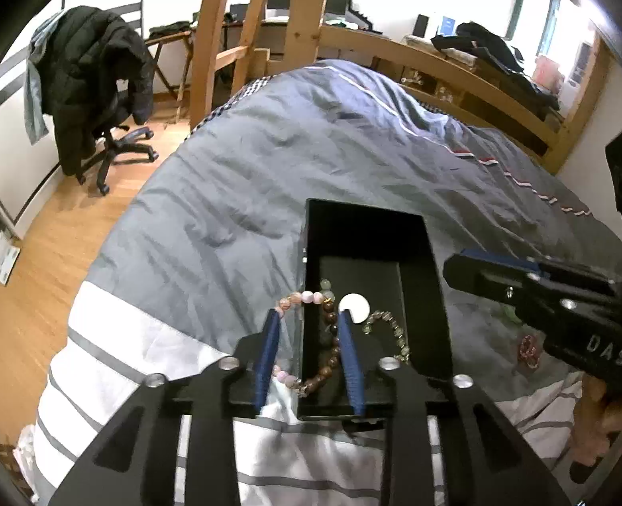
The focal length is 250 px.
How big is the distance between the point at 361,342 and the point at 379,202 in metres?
0.241

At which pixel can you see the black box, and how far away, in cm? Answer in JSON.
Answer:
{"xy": [373, 249], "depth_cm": 26.7}

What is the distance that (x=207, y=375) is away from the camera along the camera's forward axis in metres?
0.069

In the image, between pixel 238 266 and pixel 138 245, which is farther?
pixel 238 266

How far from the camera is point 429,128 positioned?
0.469 meters

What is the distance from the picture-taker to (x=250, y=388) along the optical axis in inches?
2.62

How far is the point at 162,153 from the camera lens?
1.192 m

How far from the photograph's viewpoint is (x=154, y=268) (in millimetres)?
171

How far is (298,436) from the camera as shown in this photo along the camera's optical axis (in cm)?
15.7

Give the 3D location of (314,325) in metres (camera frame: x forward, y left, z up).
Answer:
(0.220, -0.004, -0.067)

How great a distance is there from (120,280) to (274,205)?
17.6cm

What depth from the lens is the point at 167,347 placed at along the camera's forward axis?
0.494ft

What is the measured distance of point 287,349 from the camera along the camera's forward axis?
20.2cm

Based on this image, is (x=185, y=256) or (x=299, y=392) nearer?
(x=299, y=392)

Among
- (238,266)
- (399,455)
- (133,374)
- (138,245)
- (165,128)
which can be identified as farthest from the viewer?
(165,128)

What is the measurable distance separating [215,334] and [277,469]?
122 millimetres

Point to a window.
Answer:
[530,24]

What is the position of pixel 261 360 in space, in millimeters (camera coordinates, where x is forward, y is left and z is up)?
(79, 17, -37)

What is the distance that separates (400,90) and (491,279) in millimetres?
546
